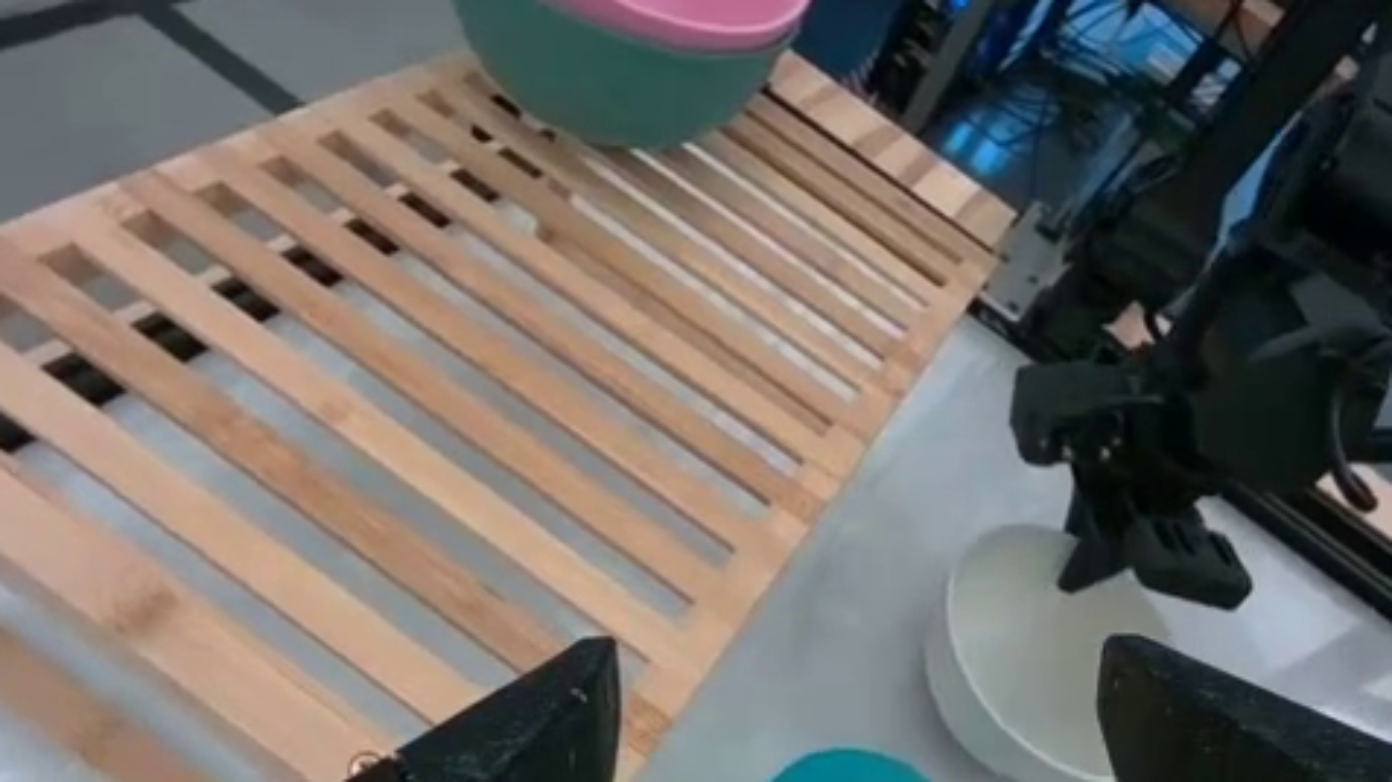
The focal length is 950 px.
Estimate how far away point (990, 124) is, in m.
2.734
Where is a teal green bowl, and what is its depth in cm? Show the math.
Location: (599, 91)
Edge pixels: (474, 47), (748, 101)
Size in the image = √((748 - 474)² + (101 - 47)²) = 279 px
Real size ≈ 11.1 cm
Distance = focal length × real size / size in the image = 950 × 11.1 / 279 = 37.8 cm
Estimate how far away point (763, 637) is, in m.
0.523
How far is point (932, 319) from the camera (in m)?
0.442
